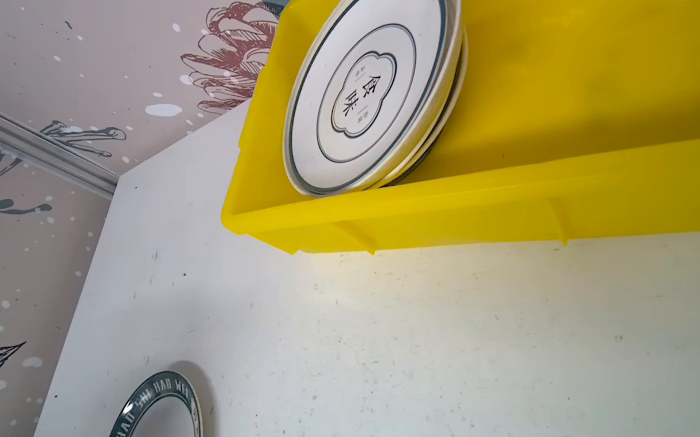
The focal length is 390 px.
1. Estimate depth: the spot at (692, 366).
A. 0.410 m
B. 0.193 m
B. 0.193 m
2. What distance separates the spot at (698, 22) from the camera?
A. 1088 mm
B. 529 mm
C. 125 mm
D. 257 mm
D. 257 mm
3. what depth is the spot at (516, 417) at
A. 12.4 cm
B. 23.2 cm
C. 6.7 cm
B. 23.2 cm
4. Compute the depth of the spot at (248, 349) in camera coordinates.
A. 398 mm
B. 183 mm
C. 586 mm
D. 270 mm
A. 398 mm
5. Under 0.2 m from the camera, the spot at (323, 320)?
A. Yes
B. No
B. No
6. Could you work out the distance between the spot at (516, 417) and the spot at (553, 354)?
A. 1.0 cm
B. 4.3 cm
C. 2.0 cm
B. 4.3 cm
